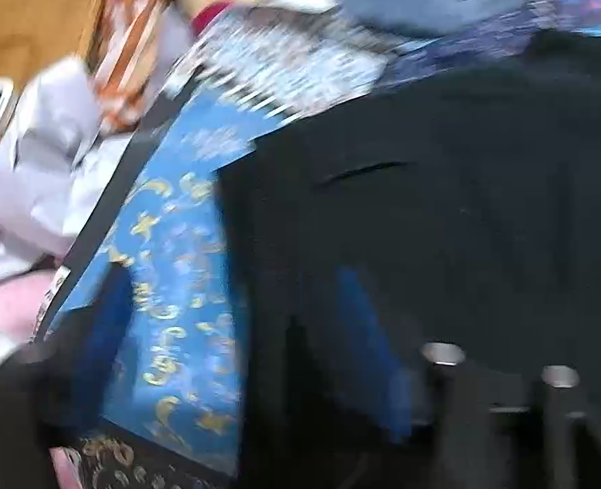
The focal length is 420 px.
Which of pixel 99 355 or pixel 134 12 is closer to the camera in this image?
pixel 99 355

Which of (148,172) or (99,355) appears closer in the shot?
(99,355)

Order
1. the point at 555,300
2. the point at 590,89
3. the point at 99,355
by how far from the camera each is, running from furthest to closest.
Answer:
the point at 590,89
the point at 555,300
the point at 99,355

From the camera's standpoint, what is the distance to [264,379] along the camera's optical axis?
0.166 metres

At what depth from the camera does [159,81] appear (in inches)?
12.31

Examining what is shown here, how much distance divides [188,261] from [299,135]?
0.086m

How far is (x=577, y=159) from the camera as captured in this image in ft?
0.597

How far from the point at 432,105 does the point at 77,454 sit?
24.4cm

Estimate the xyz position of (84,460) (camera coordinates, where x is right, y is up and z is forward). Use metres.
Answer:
(-0.091, -0.103, 0.156)

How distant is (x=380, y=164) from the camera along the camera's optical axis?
0.642 ft

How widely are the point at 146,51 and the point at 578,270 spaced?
35.9 cm

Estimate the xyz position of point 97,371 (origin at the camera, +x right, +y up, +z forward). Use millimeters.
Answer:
(-42, -29, 80)

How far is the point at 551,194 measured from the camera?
0.585ft

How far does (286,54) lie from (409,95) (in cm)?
10.3

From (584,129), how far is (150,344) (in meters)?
0.254

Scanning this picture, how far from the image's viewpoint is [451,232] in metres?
0.179

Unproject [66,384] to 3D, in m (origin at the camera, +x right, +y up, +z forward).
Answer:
(-0.042, -0.029, 0.068)

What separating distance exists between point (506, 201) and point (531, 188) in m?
0.017

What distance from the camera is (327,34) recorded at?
273 millimetres

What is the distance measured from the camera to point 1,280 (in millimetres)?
277

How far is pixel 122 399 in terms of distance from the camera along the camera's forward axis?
7.10 inches

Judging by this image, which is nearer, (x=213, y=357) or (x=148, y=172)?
(x=213, y=357)

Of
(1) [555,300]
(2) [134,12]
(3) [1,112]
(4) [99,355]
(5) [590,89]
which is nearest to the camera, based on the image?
(4) [99,355]
